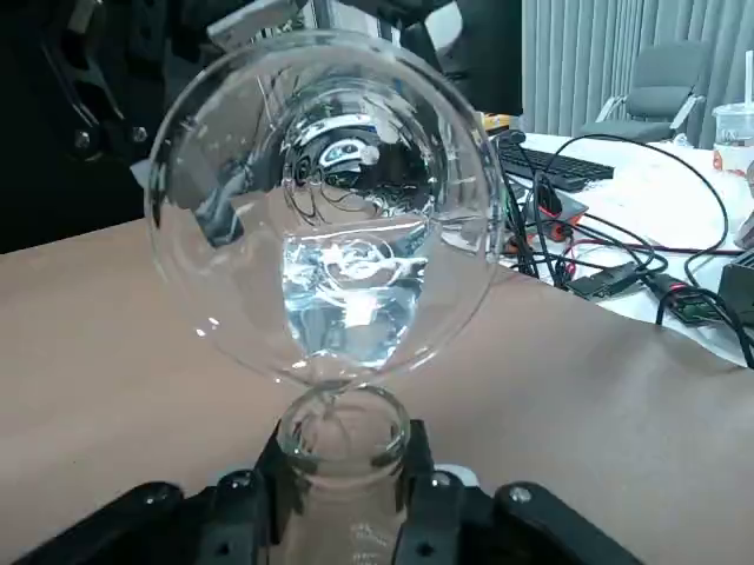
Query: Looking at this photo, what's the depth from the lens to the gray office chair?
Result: Around 3002 mm.
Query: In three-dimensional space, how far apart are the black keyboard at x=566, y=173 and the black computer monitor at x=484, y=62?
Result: Around 286 mm.
